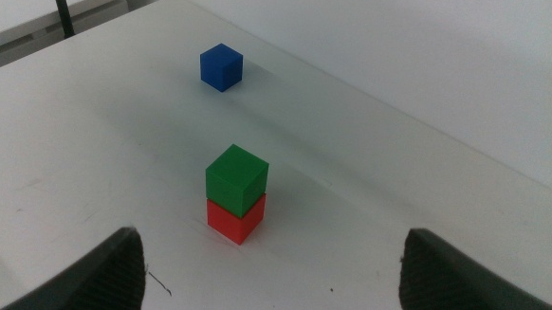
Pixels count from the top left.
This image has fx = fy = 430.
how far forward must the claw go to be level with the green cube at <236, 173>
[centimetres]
31.7
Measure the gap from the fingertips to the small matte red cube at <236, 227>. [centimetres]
37.8
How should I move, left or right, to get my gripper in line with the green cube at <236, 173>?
left
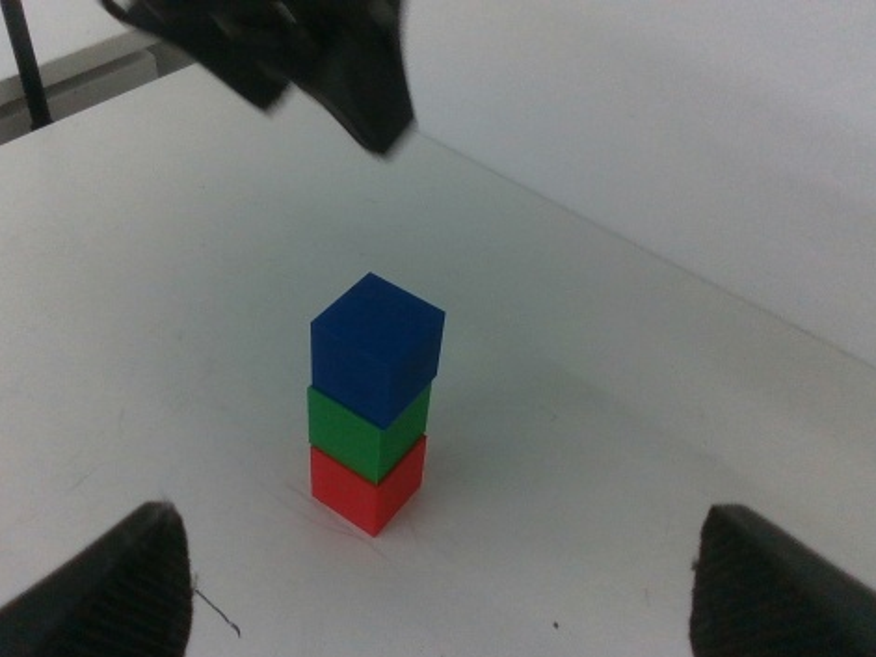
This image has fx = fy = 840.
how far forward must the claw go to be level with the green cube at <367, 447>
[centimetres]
31.1
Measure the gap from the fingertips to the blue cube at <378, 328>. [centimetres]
31.1
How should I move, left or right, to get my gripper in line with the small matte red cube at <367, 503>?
left
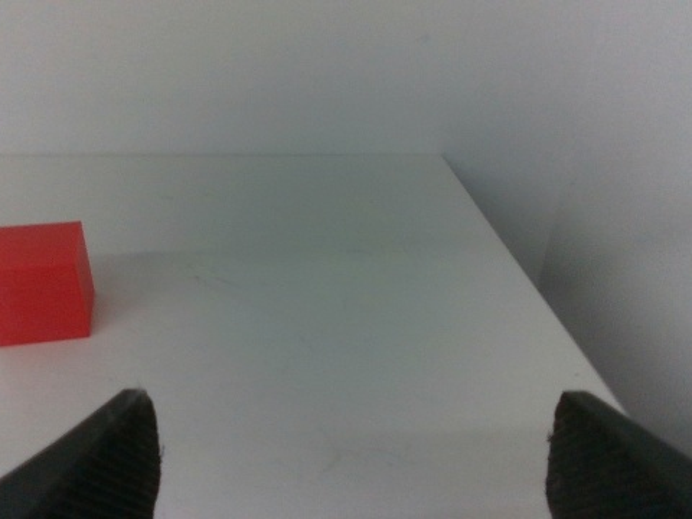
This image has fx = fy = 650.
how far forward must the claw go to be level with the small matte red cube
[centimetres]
22.4
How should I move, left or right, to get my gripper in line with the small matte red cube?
left
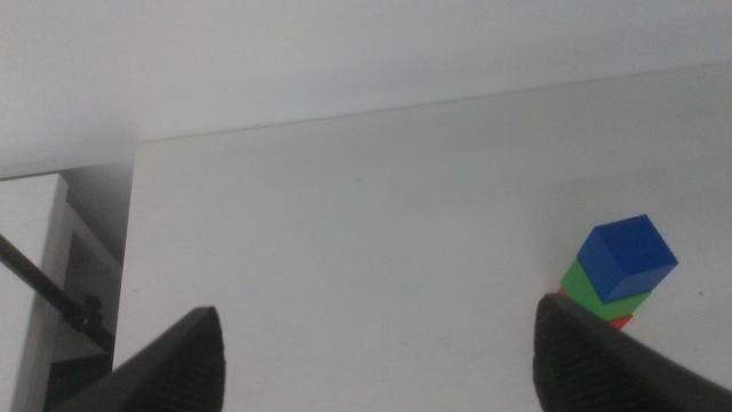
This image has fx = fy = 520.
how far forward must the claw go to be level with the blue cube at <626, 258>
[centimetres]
27.1
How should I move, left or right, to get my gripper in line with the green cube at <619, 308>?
right
